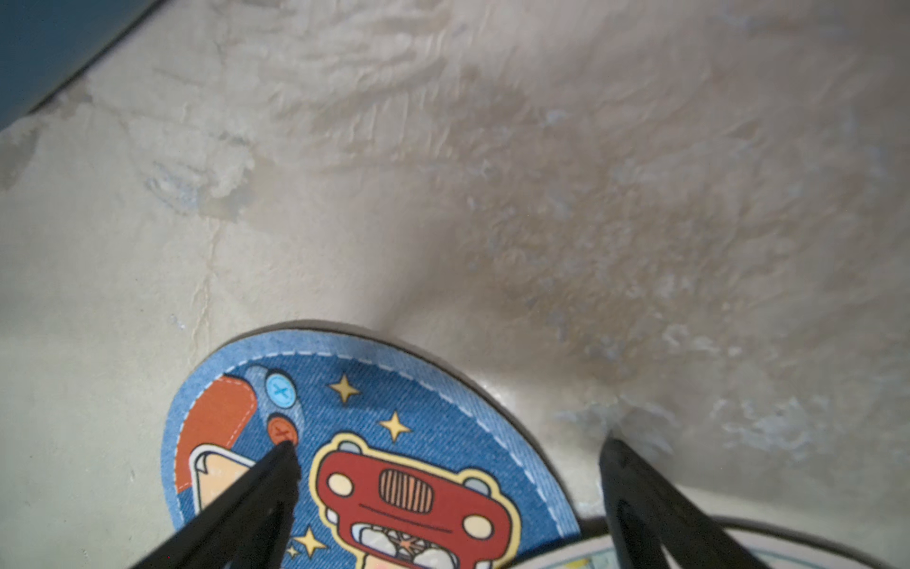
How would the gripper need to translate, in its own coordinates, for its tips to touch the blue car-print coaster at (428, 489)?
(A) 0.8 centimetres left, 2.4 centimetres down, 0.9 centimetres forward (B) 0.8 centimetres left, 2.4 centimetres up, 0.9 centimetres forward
A

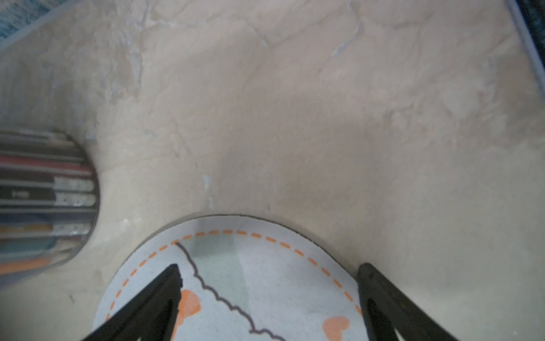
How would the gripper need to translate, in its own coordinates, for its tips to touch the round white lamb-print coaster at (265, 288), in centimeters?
0.2 centimetres left, 0.8 centimetres down, 0.0 centimetres forward.

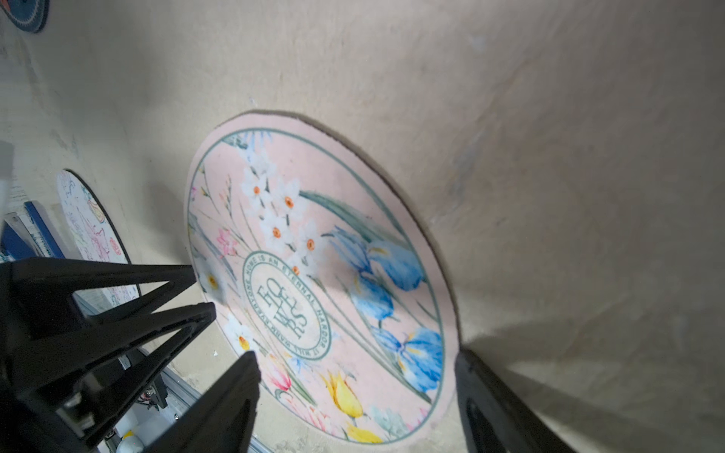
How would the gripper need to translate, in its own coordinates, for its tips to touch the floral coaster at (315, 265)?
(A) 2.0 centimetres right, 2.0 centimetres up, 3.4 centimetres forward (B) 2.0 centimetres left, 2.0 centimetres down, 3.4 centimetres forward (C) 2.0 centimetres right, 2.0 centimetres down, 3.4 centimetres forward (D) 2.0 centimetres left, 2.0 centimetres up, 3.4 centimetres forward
D

